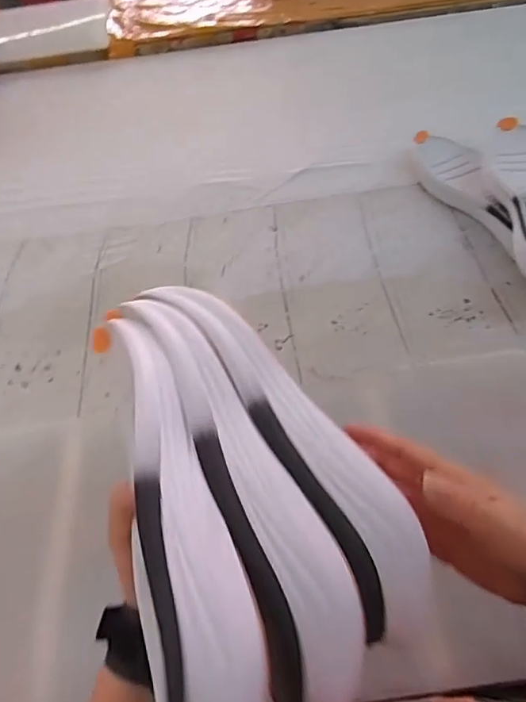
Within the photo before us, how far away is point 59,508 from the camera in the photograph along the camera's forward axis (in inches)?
19.63

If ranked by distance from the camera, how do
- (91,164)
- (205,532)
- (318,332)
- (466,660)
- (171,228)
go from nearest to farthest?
(205,532), (466,660), (318,332), (171,228), (91,164)

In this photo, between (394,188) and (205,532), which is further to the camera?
(394,188)

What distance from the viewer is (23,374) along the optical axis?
0.612 metres

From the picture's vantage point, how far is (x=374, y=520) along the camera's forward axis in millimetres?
296

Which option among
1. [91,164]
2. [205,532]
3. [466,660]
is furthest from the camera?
[91,164]

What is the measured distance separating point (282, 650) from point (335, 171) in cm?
64.3

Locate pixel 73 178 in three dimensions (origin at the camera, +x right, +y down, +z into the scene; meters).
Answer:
(-0.345, -0.315, 0.849)

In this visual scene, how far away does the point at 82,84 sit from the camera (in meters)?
0.922

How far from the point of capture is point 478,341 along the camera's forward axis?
23.95 inches

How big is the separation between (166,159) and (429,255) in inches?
19.53

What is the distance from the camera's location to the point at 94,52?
0.933 m

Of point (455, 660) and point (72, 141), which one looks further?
point (72, 141)

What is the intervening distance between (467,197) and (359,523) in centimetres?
54.1

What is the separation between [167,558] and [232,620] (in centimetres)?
4.2

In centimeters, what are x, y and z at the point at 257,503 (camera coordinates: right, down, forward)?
(-0.4, 7.9, 29.2)

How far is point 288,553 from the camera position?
10.87 inches

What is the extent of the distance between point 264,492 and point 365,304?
392mm

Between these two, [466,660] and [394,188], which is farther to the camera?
[394,188]

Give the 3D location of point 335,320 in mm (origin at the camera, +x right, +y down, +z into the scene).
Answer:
(91, -42, 632)

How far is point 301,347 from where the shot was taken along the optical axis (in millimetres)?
618

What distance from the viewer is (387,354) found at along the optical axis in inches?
23.86

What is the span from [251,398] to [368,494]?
87 mm
